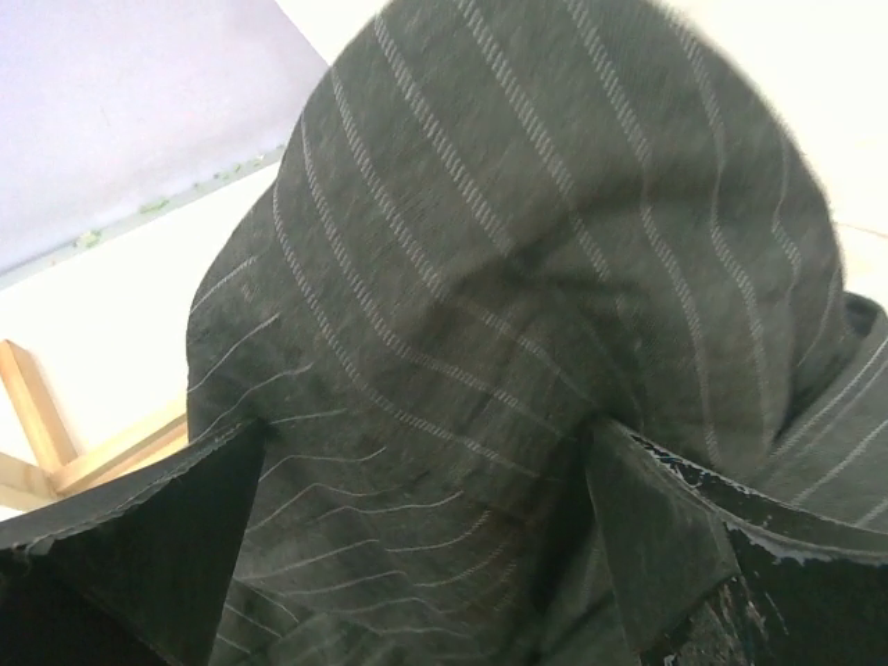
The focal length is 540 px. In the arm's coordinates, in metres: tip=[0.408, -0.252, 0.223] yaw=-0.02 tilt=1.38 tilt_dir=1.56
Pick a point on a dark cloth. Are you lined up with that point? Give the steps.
Dark cloth: at (436, 287)
Where the gripper would land if lowered vertically: (420, 428)
Error right in the picture ≈ 0.006 m
Error up in the picture ≈ 0.011 m
Picture right, in the arm's axes = (cos(yaw), sin(yaw)) = (cos(-0.02), sin(-0.02)) = (1.000, -0.020)
Picture up, in the arm's axes = (-sin(yaw), cos(yaw)) = (0.020, 1.000)
Move = error right × picture right + error up × picture up = 0.006 × (1.000, -0.020) + 0.011 × (0.020, 1.000) = (0.006, 0.011) m
New position = tip + move = (0.408, -0.252) + (0.006, 0.011) = (0.414, -0.241) m
Distance to move = √(0.006² + 0.011²) = 0.013 m
Lined up (within 0.02 m)? 0.013 < 0.02, so yes
